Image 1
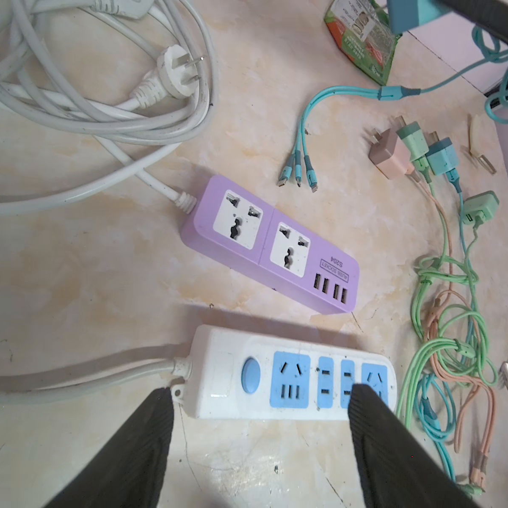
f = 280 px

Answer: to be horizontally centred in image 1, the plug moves left.
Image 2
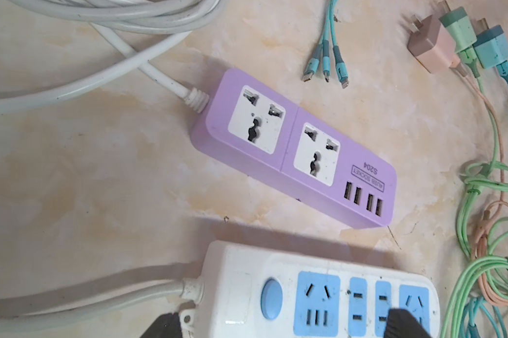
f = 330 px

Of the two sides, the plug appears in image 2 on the right.
